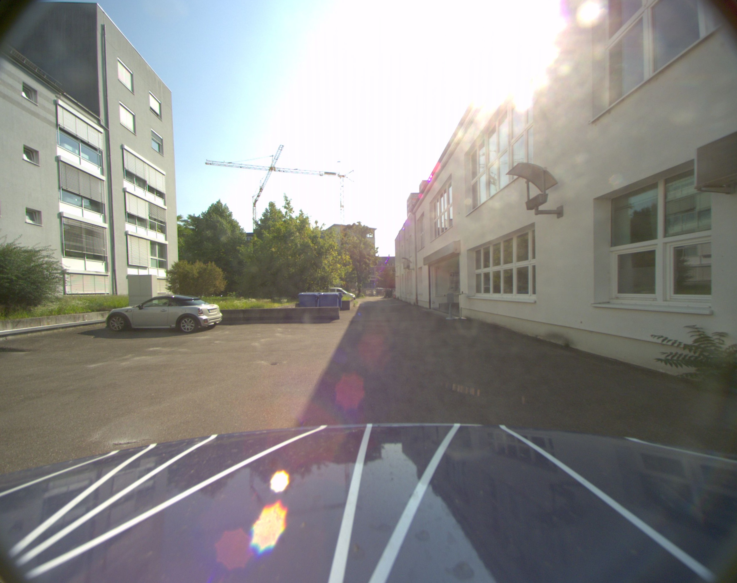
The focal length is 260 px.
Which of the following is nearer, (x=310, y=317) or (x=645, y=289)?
(x=645, y=289)

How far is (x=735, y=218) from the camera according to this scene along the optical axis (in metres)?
3.12

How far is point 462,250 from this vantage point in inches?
477

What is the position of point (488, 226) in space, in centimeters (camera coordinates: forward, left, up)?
(943, -432, 246)

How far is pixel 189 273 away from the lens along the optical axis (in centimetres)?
1919

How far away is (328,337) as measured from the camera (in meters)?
8.92

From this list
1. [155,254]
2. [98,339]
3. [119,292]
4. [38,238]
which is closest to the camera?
[98,339]

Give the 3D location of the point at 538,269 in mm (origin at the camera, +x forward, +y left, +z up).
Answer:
(6755, -4406, 640)

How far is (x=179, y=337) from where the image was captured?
936 cm

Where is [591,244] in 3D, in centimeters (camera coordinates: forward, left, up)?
(512, -439, 99)

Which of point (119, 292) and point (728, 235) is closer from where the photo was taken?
point (728, 235)

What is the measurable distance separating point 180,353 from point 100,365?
60.1 inches

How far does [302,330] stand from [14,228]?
14.7 meters

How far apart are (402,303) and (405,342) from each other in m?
20.4

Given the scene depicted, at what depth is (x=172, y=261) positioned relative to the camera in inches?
930

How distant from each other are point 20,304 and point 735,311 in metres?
16.7

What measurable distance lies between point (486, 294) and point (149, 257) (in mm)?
24870

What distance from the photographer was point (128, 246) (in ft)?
61.0

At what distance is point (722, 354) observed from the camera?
3270 mm

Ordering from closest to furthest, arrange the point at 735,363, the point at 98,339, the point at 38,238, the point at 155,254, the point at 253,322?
the point at 735,363, the point at 98,339, the point at 253,322, the point at 38,238, the point at 155,254

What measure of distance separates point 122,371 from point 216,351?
191 centimetres

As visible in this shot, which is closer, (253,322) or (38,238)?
(253,322)

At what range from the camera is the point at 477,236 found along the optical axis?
34.2 ft
